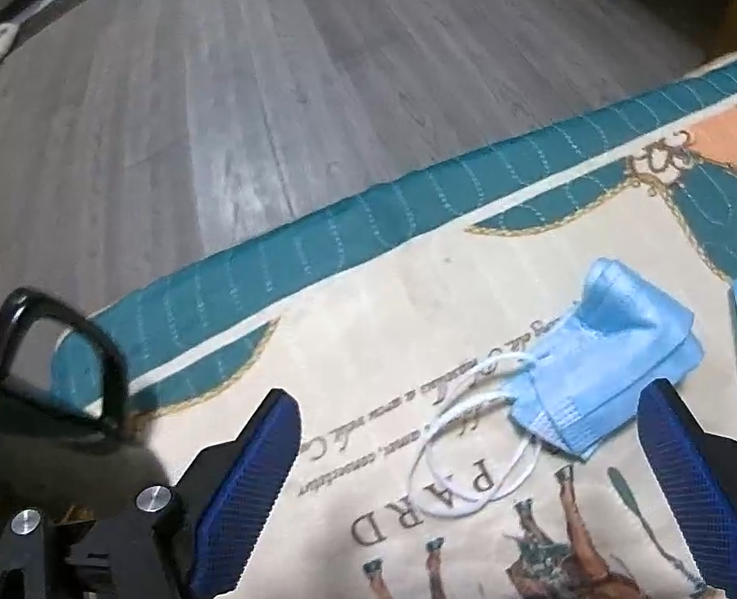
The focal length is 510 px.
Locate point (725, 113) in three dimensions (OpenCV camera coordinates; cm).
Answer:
(20.4, -10.8, 22.4)

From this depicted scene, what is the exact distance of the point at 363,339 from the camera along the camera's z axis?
0.723ft

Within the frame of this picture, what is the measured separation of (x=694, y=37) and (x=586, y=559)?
2.441 ft

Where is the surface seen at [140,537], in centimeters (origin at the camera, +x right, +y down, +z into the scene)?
(-3.9, 3.9, 7.0)

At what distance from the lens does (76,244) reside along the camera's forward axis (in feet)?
2.097

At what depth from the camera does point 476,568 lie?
0.172 m

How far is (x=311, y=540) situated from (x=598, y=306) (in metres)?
0.147

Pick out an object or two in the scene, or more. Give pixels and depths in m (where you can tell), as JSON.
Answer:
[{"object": "grey plank floor", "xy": [275, 47], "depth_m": 0.727}, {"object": "black mug", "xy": [29, 424]}, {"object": "crumpled blue face mask", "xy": [602, 367], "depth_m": 0.168}]

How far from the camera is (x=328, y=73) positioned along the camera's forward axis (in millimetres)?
665

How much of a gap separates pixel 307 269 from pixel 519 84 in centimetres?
47.7

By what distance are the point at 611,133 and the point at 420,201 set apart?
0.111 metres

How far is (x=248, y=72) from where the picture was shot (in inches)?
27.97

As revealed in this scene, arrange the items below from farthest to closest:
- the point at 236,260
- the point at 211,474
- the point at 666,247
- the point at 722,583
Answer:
the point at 236,260, the point at 666,247, the point at 211,474, the point at 722,583

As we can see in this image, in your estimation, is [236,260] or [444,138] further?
[444,138]

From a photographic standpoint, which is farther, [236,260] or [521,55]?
[521,55]

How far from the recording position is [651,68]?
54.7 cm

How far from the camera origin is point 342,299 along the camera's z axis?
0.230 meters

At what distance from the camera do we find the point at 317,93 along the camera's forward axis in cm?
64.9
